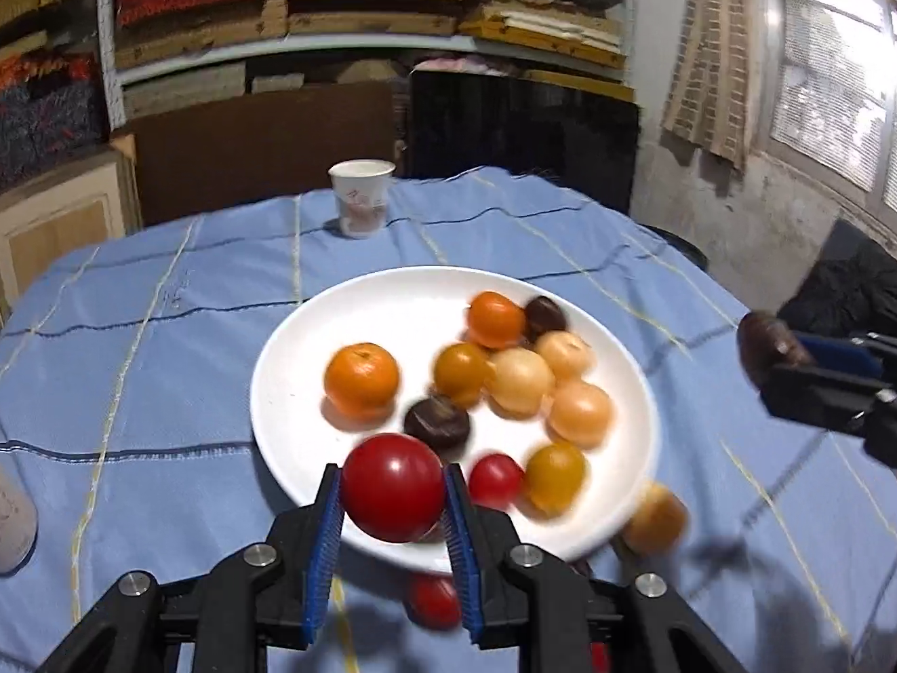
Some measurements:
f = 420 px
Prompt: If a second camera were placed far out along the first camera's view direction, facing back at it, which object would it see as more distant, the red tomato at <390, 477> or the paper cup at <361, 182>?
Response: the red tomato

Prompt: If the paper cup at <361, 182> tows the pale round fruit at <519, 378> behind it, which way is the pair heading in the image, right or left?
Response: left

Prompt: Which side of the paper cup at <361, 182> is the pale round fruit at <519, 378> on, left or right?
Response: right

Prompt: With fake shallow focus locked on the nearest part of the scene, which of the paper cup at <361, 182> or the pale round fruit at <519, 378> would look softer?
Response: the paper cup

